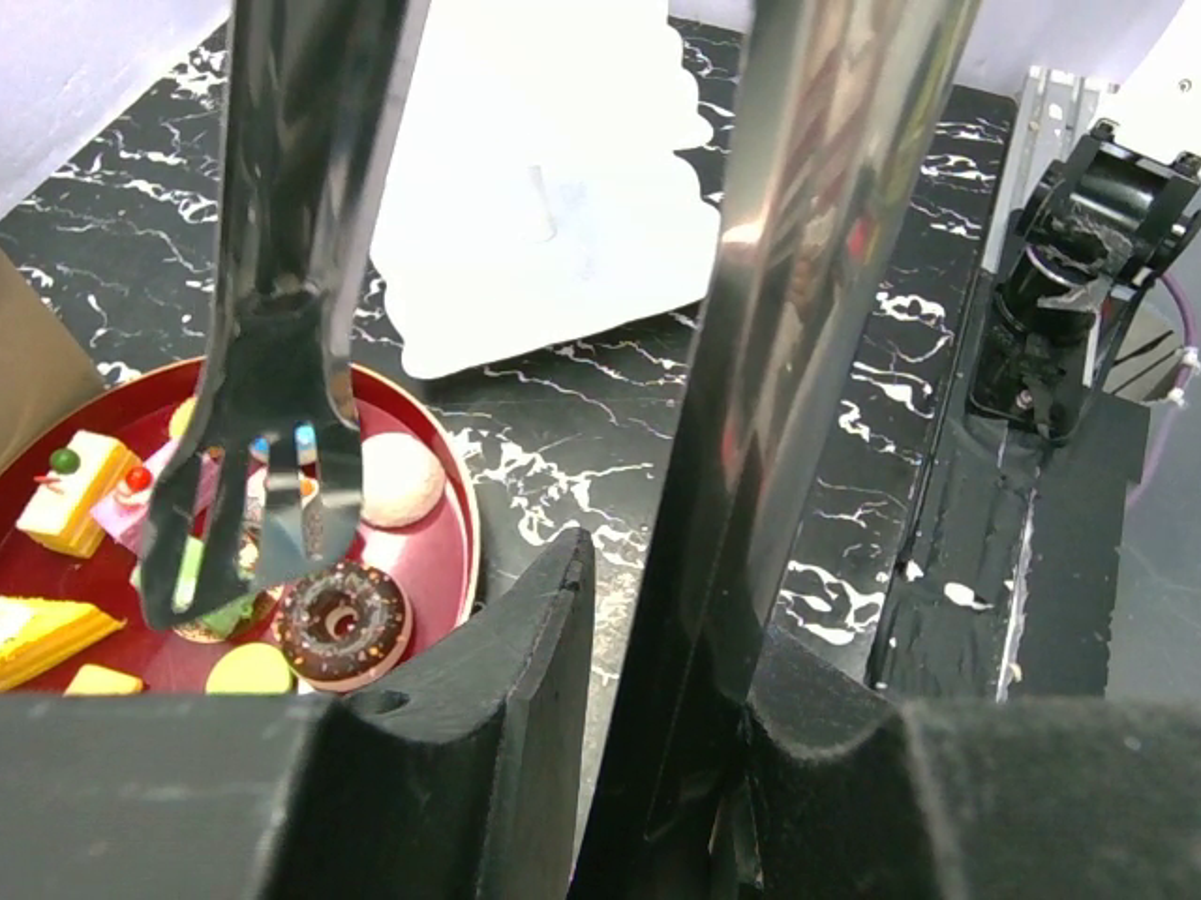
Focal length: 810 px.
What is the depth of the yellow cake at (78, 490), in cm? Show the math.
Real span ≈ 6.9 cm
Edges: (49, 549), (106, 437)
Apparent span = √((106 - 49)² + (549 - 437)²) = 126 px
Depth = focal length × real span / apparent span = 810 × 6.9 / 126 = 44.4 cm
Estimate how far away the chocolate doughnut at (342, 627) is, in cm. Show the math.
Real span ≈ 6.5 cm
Edges: (286, 655), (404, 597)
Apparent span = √((404 - 286)² + (655 - 597)²) = 131 px
Depth = focal length × real span / apparent span = 810 × 6.5 / 131 = 40.2 cm
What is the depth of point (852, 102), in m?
0.054
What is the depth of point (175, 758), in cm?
3.2
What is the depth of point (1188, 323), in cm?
57.3
